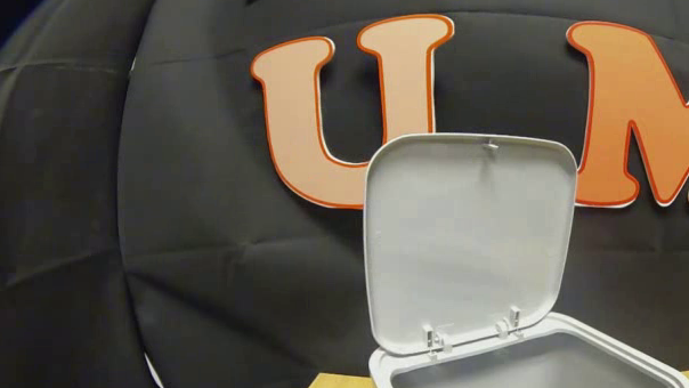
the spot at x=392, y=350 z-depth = 29.8 cm
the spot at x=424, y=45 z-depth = 47.9 cm
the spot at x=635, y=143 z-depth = 40.7 cm
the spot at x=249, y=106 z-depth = 61.3 cm
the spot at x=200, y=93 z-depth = 64.0 cm
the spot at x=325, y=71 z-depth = 56.0 cm
